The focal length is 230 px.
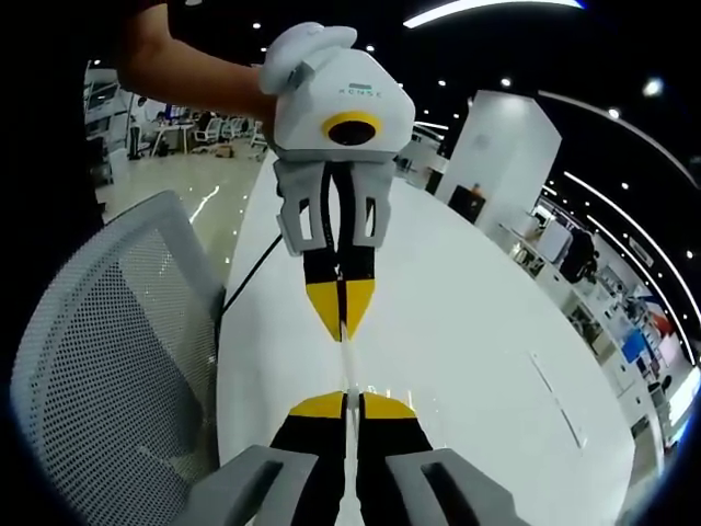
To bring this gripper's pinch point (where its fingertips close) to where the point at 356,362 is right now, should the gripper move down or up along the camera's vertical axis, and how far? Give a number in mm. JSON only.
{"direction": "down", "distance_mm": 48}

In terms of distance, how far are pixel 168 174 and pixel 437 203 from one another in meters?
4.309

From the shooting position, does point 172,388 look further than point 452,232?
No

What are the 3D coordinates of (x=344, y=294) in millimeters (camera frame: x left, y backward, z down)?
(5, -179, 10)

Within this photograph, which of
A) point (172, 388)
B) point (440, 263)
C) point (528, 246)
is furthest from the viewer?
point (528, 246)

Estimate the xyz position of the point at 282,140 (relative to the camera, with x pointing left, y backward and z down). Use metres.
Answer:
(0.042, -0.116, -0.084)

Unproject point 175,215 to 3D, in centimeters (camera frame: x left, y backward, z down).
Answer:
(21.3, -21.3, -7.9)

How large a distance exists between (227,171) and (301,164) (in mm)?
4561

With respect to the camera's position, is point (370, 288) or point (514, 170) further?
point (514, 170)

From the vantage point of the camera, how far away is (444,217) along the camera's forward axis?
3.642 ft

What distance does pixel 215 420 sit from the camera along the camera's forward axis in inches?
7.08

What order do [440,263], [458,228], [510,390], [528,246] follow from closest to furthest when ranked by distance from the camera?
[510,390] < [440,263] < [458,228] < [528,246]

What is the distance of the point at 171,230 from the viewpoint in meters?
0.213

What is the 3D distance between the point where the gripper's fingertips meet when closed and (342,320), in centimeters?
6.4

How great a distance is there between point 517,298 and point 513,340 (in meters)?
0.280

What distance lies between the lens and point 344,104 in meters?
0.097

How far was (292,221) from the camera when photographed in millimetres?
160

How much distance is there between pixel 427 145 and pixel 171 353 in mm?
6231

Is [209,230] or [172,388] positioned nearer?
[172,388]

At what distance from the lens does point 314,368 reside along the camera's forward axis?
0.255m

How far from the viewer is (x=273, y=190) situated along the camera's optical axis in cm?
67.6

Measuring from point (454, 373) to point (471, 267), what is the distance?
47.2 cm

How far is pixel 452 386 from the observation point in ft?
0.942

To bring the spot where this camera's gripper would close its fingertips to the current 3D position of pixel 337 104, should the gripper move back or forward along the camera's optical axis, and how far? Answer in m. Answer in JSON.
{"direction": "back", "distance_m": 0.031}

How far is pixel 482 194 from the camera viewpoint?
2.308 meters

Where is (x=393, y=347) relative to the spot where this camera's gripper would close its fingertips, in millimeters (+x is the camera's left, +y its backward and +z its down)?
(-50, -191, 41)

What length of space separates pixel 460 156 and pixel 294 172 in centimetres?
329.3
